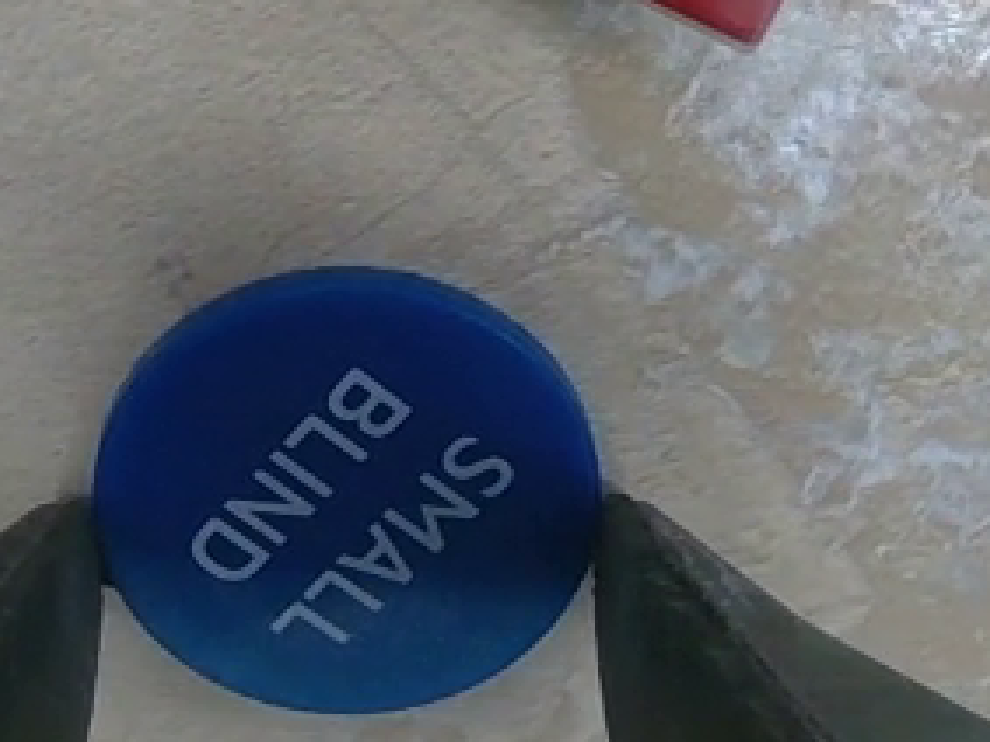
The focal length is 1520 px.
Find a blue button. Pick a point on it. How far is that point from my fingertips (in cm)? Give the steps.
Where the fingertips would meet: at (337, 620), depth ≈ 14.8 cm
Blue button: at (344, 470), depth ≈ 13.5 cm
Forward = object depth - fingertip depth = 13.5 - 14.8 = -1.3 cm
Right of the fingertips ≈ 0.1 cm
Down from the fingertips ≈ -1.6 cm
Total distance = √(forward² + right² + down²) = √((-1.3)² + 0.1² + (-1.6)²) = 2.1 cm
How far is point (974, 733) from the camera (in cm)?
9.0
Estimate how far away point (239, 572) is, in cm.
13.8
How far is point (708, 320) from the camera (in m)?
0.14
